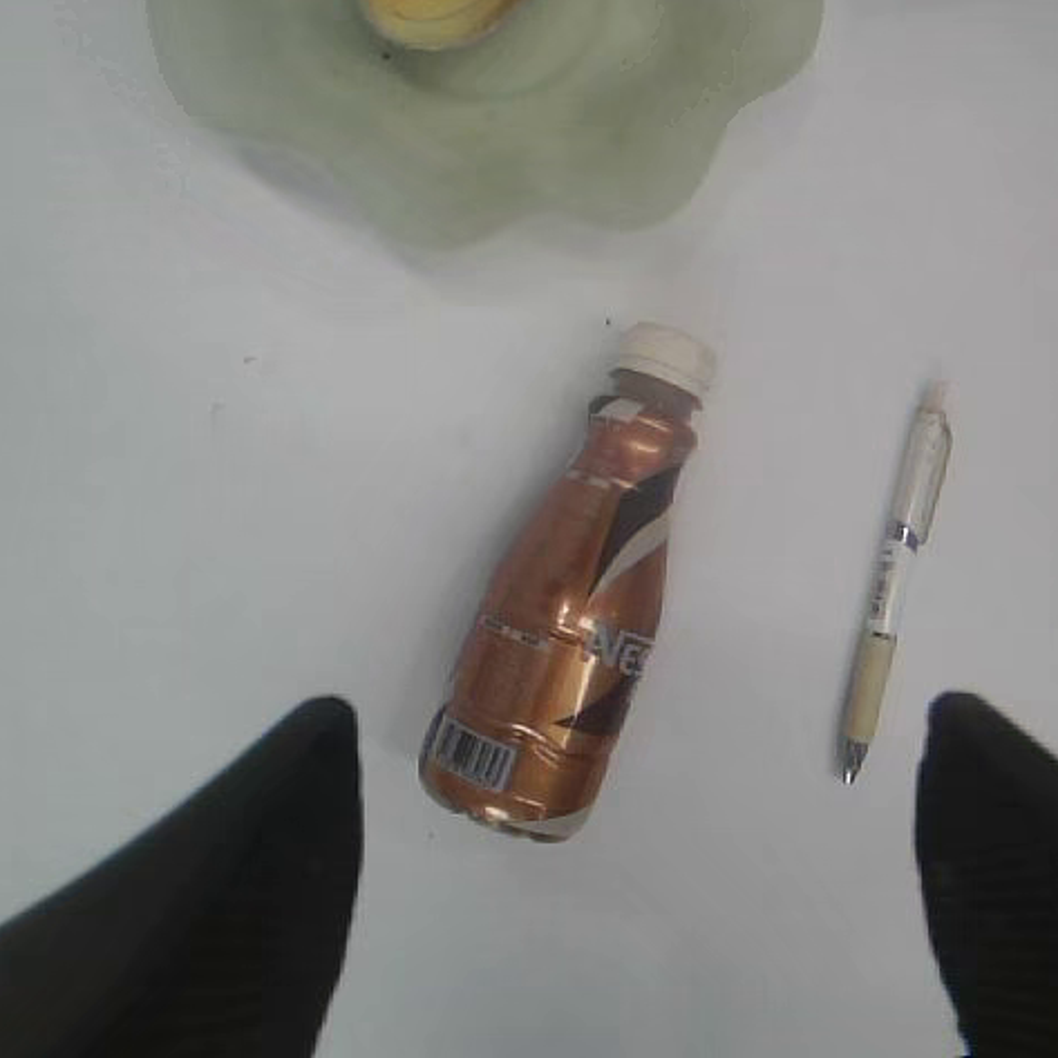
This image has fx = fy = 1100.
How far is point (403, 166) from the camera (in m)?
0.378
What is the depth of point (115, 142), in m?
0.368
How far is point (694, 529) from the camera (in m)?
0.395
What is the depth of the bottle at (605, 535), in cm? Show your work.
Physical span ~ 16.3 cm
Edges: (487, 824), (687, 336)
Span in the image = sqrt((687 - 487)**2 + (824 - 336)**2) = 527 px
Distance from the camera = focal length * physical span / span in the image = 1100 * 16.3 / 527 = 34.0 cm
